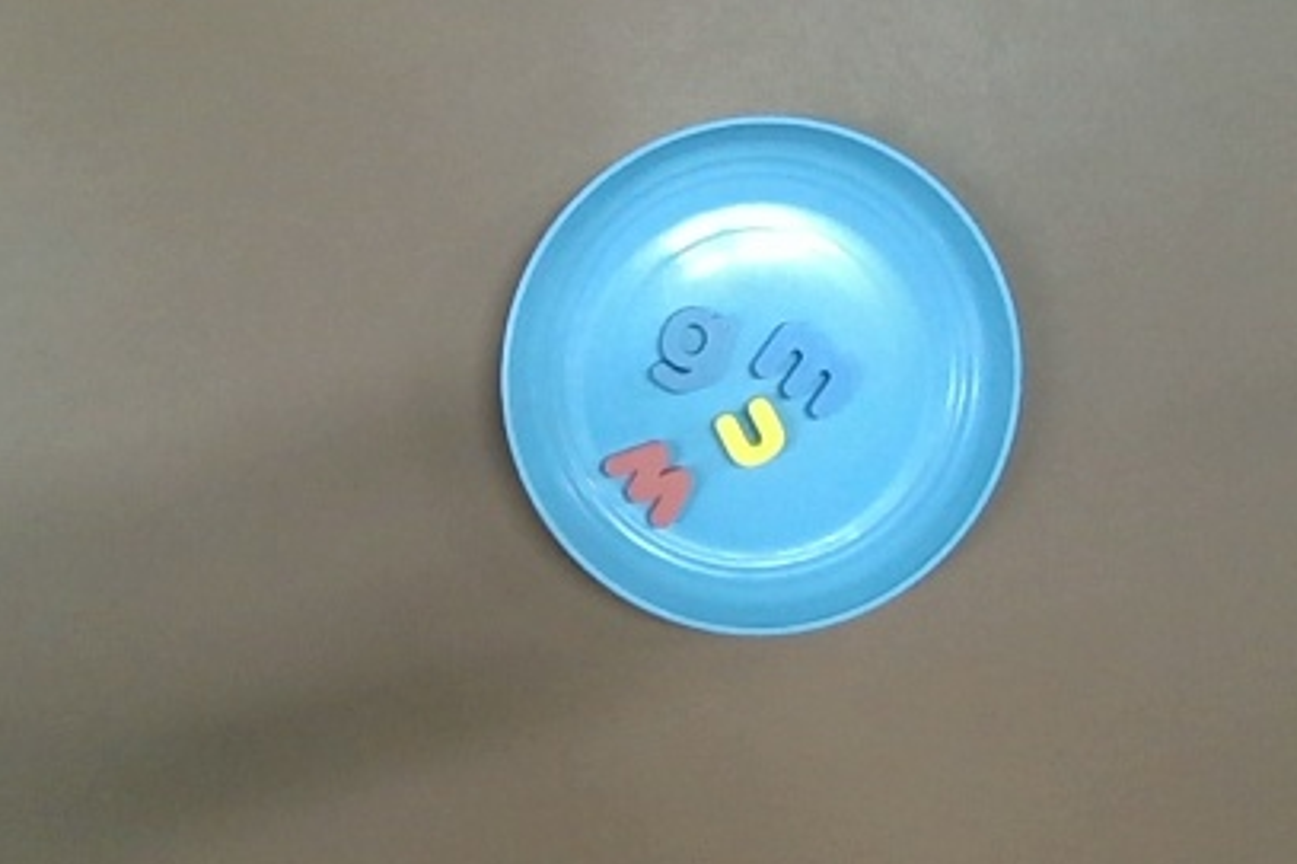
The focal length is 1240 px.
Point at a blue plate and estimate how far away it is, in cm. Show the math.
Location: (785, 231)
Edge pixels: (498, 376), (1021, 376)
Span in pixels = 1021 - 498 = 523 px
True span ~ 19.9 cm
Depth = focal length * true span / span in pixels = 1240 * 19.9 / 523 = 47.2 cm
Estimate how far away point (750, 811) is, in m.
0.528
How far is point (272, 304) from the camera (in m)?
0.479
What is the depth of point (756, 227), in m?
0.474
